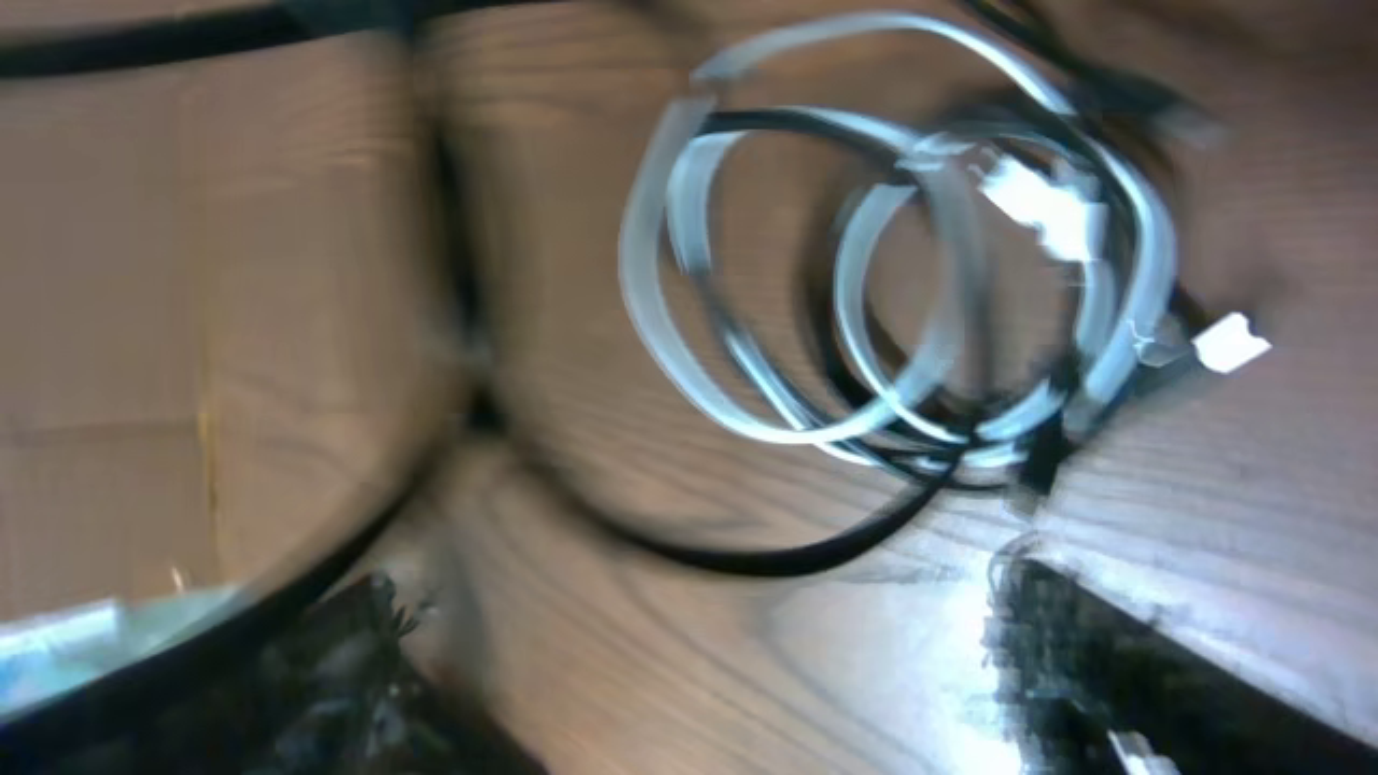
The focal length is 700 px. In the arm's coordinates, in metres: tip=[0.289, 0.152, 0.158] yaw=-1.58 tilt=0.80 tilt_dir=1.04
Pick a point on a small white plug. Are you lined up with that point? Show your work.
Small white plug: at (1234, 341)
Spot straight below the gripper: (1037, 474)
Gap right in the image ≈ 0.048 m
Gap up in the image ≈ 0.041 m
Image right, in the arm's axes = (cos(yaw), sin(yaw)) = (cos(-1.58), sin(-1.58)) = (-0.009, -1.000)
Image up, in the arm's axes = (-sin(yaw), cos(yaw)) = (1.000, -0.009)
Move = gap right × image right + gap up × image up = 0.048 × (-0.009, -1.000) + 0.041 × (1.000, -0.009) = (0.041, -0.048) m
New position = tip + move = (0.289, 0.152) + (0.041, -0.048) = (0.330, 0.104) m
Distance to move = √(0.041² + (-0.048)²) = 0.063 m
Lined up (within 0.02 m)? 0.063 ≥ 0.02, so no
